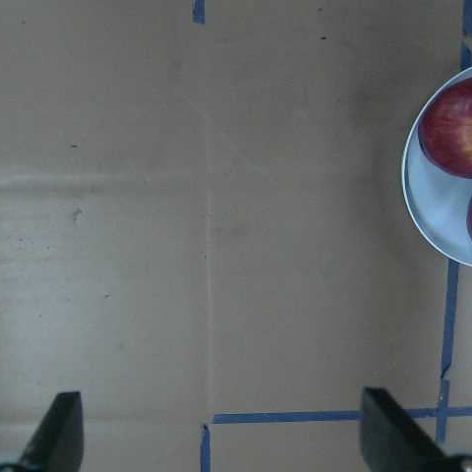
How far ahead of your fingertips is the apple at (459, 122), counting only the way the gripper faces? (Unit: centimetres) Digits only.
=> 19.4
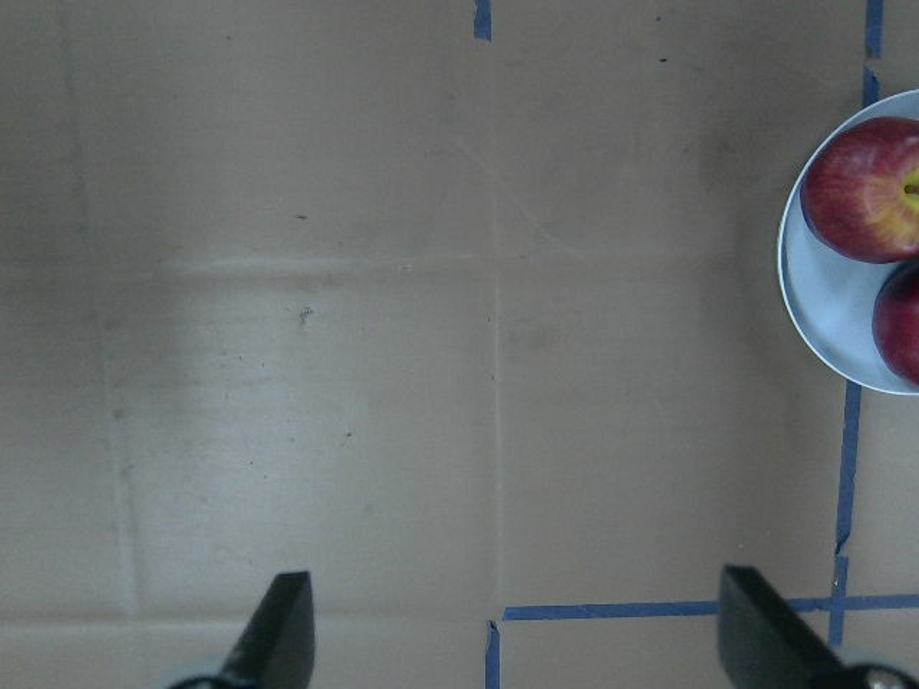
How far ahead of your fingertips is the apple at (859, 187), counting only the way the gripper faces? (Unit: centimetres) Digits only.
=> 19.7
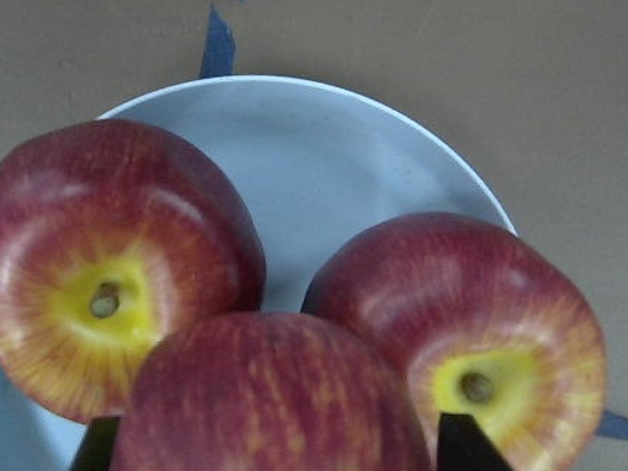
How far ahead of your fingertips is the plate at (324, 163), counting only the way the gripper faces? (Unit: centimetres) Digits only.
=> 6.4
